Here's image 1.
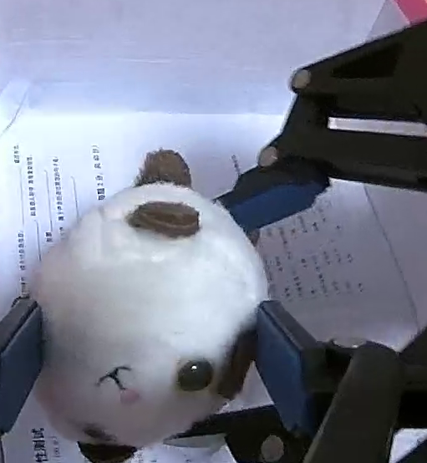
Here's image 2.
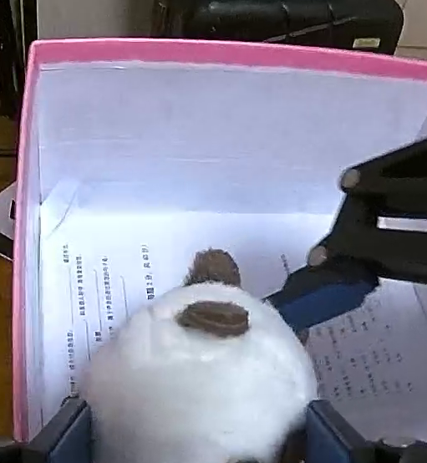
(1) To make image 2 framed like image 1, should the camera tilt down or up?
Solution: down
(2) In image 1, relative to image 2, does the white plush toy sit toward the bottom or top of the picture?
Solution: top
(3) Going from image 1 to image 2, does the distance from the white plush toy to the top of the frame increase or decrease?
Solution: increase
